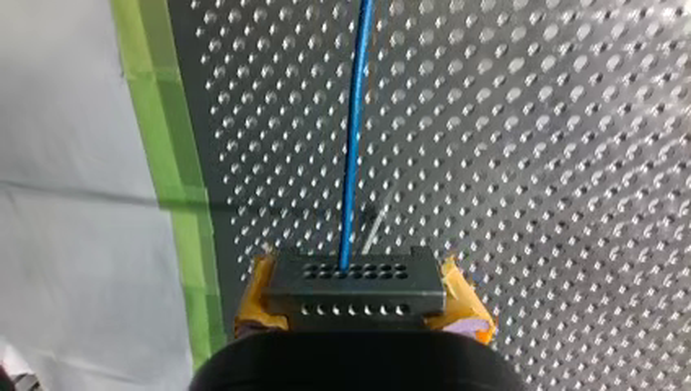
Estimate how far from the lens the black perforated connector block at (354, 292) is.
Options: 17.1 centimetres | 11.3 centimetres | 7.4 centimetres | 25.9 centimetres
11.3 centimetres
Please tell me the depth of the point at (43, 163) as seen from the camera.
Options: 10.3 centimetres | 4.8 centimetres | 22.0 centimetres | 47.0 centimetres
47.0 centimetres
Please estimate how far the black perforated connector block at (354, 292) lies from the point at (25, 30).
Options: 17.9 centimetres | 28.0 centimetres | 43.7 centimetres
43.7 centimetres
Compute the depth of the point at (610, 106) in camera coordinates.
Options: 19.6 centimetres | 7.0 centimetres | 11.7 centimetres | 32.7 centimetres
32.7 centimetres
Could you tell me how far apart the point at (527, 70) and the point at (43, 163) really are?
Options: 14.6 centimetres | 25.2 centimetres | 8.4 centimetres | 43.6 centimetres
43.6 centimetres
